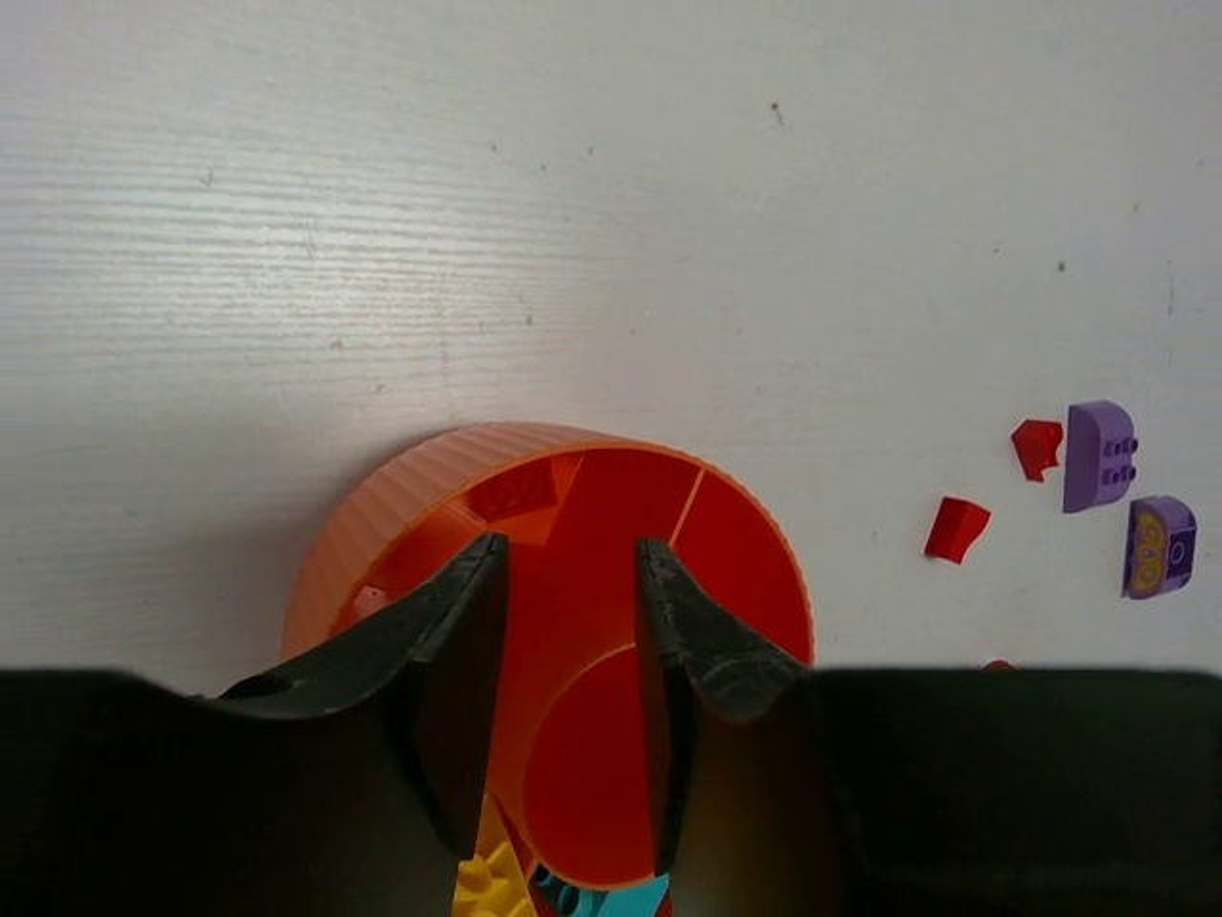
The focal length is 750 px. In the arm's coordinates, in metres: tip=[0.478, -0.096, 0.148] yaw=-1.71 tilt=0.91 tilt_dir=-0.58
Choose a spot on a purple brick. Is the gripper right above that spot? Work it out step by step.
Purple brick: pixel (1100, 444)
Where the gripper would land: (410, 484)
Error right in the picture ~ 0.375 m
Error up in the picture ~ 0.004 m
Picture right, in the arm's axes = (cos(yaw), sin(yaw)) = (cos(-1.71), sin(-1.71)) = (-0.139, -0.990)
Picture up, in the arm's axes = (-sin(yaw), cos(yaw)) = (0.990, -0.139)
Move = error right * picture right + error up * picture up = 0.375 * (-0.139, -0.990) + 0.004 * (0.990, -0.139) = (-0.048, -0.372) m
Target = tip + move = (0.478, -0.096) + (-0.048, -0.372) = (0.430, -0.468) m
Length of the move = sqrt((-0.048)**2 + (-0.372)**2) = 0.375 m
Lined up (within 0.02 m)? 0.375 >= 0.02, so no
